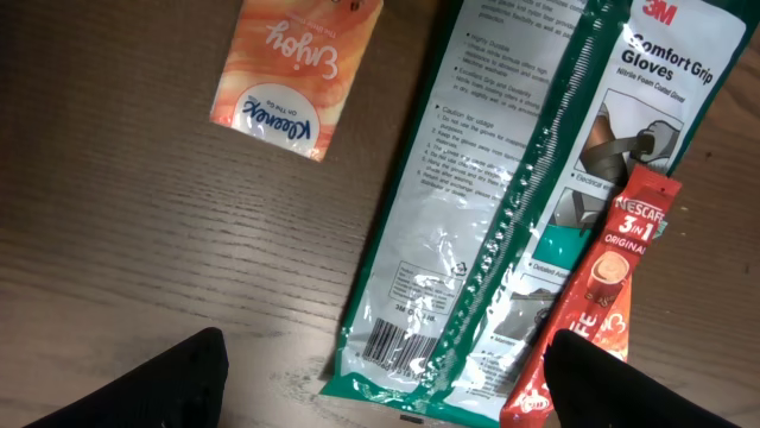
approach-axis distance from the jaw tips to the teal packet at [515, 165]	10 cm
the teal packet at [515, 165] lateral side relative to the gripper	right
